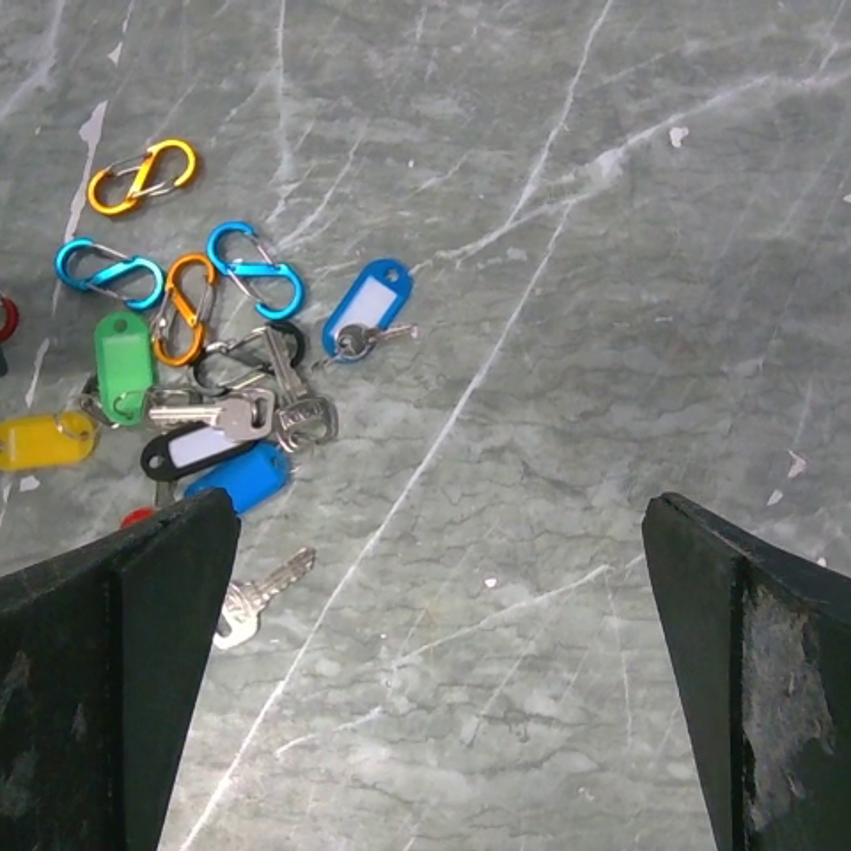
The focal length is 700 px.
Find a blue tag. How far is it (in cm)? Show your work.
Position in the image: (252, 477)
Opposite edges: (227, 462), (254, 506)
Size in pixels = √((254 − 227)² + (506 − 462)²) = 52 px
Actual size ≈ 2.1 cm
Depth = focal length × actual size ÷ size in pixels = 700 × 2.1 ÷ 52 = 28.3 cm
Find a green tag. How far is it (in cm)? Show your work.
Position in the image: (123, 344)
Opposite edges: (120, 312), (132, 425)
Size in pixels = √((132 − 120)² + (425 − 312)²) = 114 px
Actual size ≈ 5.0 cm
Depth = focal length × actual size ÷ size in pixels = 700 × 5.0 ÷ 114 = 30.7 cm
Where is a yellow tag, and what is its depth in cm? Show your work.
Position in the image: (36, 442)
Opposite edges: (38, 414), (43, 467)
Size in pixels = √((43 − 38)² + (467 − 414)²) = 53 px
Actual size ≈ 2.3 cm
Depth = focal length × actual size ÷ size in pixels = 700 × 2.3 ÷ 53 = 30.4 cm
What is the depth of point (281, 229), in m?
0.305
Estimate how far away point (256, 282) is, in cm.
30.2
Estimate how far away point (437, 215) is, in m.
0.301
